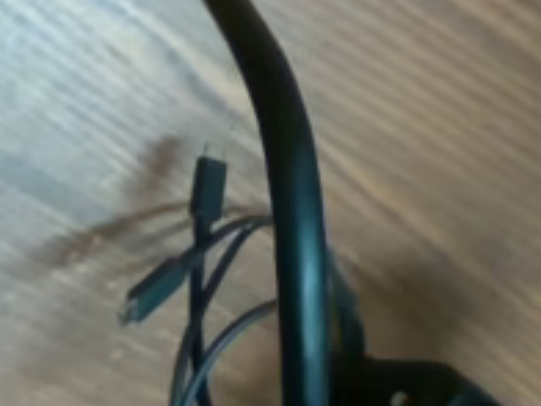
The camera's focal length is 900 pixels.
How far is point (51, 109) from where the picture was taken? Round it.
About 33 cm
When you look at this photo, can you tell me which of the two, point (42, 64) or point (523, 67), is positioned farther away from the camera that took it?
Point (523, 67)
Between point (37, 111) and point (520, 92), which is at greater depth?
Point (520, 92)
